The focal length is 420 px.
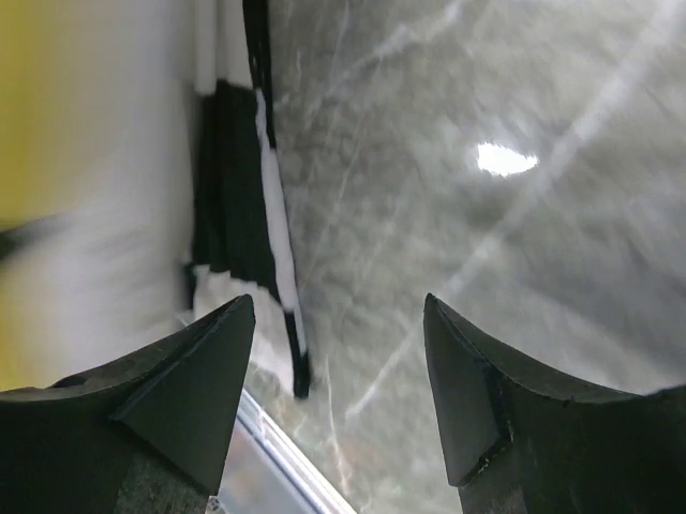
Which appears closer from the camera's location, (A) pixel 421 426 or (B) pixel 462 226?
(B) pixel 462 226

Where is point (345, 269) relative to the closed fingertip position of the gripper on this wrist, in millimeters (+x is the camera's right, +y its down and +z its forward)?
(2, -10, 89)

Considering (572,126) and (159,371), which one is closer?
(159,371)

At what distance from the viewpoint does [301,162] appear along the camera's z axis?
0.23 metres

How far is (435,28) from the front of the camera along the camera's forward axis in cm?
14.8

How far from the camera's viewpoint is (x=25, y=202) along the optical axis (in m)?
0.17

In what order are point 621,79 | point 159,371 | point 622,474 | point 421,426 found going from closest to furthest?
point 622,474
point 159,371
point 621,79
point 421,426

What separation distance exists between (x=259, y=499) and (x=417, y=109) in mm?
584

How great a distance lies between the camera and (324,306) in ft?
0.89

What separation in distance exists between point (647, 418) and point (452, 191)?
133mm

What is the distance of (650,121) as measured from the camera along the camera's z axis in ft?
0.37

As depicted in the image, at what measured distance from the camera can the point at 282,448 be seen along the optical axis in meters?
0.43

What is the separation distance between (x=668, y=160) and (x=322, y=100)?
0.14 meters

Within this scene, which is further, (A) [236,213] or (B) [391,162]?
(A) [236,213]

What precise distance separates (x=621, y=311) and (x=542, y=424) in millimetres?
100

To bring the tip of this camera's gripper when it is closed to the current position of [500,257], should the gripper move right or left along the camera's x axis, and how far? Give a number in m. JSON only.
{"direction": "right", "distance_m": 0.062}

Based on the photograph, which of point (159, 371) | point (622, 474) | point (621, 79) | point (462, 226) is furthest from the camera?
point (462, 226)

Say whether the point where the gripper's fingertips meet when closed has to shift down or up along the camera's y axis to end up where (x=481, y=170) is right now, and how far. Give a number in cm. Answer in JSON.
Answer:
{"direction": "up", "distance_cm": 4.9}

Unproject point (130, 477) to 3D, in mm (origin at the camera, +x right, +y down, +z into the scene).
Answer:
(-37, 38, 70)

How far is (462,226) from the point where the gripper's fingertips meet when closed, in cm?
6.1

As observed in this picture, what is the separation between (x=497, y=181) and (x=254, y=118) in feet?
0.50

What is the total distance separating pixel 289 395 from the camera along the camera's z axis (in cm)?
36.5

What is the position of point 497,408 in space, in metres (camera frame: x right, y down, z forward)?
(0.026, 0.027, 0.073)

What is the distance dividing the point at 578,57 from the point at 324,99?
4.57 inches

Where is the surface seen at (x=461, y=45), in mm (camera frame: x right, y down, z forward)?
(38, -72, 143)

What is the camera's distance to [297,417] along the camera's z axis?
0.37 metres

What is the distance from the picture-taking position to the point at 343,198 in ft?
0.72
